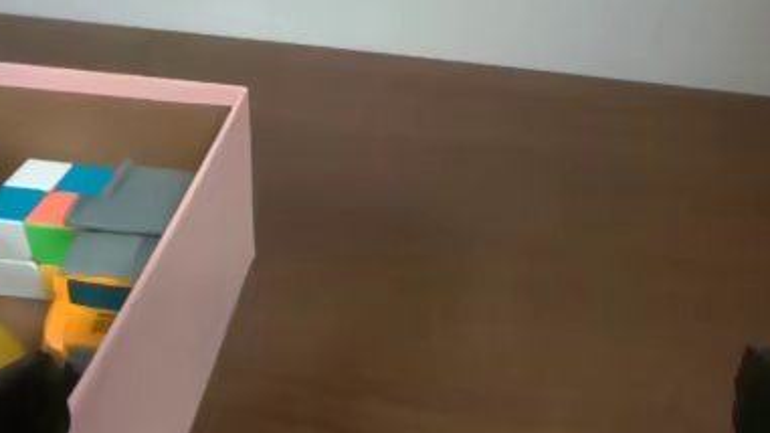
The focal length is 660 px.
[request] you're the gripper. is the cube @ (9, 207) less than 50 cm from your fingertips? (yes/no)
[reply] yes
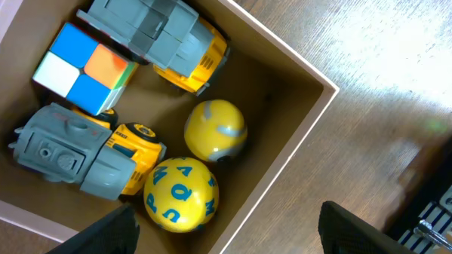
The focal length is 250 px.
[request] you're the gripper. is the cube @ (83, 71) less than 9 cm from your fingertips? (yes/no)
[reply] no
